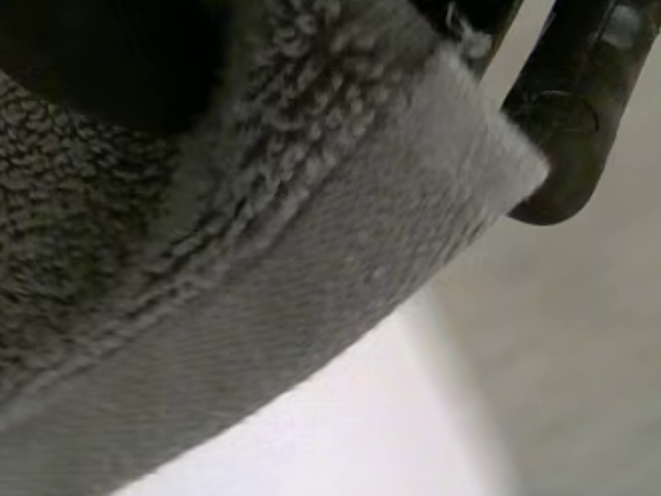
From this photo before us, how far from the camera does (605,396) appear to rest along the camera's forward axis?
1.961 feet

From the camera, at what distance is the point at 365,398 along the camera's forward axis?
21.79 inches

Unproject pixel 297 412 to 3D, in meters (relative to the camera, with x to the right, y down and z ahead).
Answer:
(-0.020, 0.099, 0.481)

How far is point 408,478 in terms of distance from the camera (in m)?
0.55

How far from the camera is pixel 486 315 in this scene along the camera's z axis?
0.62m

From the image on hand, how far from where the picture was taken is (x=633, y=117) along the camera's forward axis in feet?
1.74

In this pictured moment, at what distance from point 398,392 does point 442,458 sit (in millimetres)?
63

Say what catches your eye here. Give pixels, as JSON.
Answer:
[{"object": "towel", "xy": [15, 291]}]

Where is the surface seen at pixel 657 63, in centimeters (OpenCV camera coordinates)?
(21.0, -11.9, 51.6)

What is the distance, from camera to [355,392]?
54.7 cm

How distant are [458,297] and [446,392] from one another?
0.270 ft

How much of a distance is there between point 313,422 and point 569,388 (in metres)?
0.22

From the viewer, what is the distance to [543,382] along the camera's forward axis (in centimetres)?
61.4

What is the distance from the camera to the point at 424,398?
619mm

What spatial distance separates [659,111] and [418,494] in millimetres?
303
